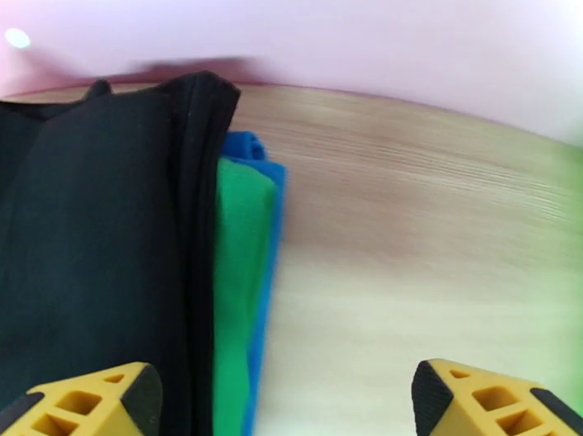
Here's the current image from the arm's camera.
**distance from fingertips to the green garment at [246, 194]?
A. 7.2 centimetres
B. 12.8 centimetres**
A

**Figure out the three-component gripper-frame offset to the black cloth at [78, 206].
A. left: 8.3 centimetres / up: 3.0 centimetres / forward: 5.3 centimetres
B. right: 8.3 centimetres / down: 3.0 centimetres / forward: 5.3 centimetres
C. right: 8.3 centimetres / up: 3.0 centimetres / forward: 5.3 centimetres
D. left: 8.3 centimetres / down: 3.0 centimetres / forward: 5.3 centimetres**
A

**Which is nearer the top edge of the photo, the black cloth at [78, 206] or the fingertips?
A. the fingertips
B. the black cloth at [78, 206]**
B

